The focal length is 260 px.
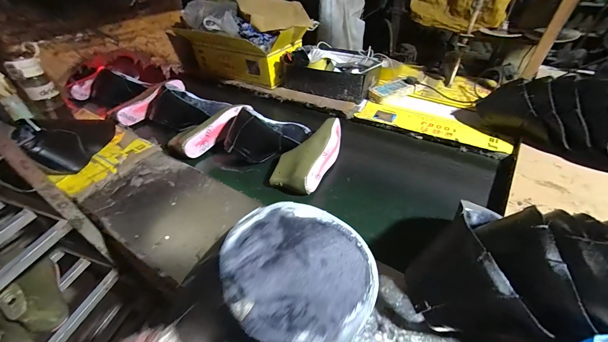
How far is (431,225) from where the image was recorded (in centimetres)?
49.3

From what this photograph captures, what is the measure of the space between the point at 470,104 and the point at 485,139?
171 mm

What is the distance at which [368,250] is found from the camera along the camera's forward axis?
0.420 m

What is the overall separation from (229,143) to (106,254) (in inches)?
15.61

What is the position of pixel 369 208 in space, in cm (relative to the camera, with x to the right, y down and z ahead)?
(15.7, 9.1, 61.8)

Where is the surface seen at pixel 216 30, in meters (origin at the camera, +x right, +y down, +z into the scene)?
(-0.317, -0.508, 0.933)

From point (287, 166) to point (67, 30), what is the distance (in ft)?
3.020

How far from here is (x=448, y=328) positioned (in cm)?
35.2

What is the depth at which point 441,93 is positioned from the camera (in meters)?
0.955

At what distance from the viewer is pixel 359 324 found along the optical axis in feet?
1.091

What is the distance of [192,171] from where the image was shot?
67.0 centimetres

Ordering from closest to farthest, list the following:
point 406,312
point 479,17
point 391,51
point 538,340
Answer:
point 538,340 → point 406,312 → point 479,17 → point 391,51

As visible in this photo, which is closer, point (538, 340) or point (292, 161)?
point (538, 340)

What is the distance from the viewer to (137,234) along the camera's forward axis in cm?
51.7

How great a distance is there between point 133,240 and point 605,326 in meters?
0.688

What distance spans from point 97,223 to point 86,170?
0.562ft

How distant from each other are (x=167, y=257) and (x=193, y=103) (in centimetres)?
63.3

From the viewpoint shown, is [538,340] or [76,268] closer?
[538,340]

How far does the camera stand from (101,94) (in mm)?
1055

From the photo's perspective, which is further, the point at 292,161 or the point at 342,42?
the point at 342,42

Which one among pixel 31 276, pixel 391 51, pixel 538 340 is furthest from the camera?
pixel 391 51

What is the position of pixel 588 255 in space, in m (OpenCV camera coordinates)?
(0.313, 0.092, 0.284)

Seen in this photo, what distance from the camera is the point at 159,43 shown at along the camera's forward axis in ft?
3.447
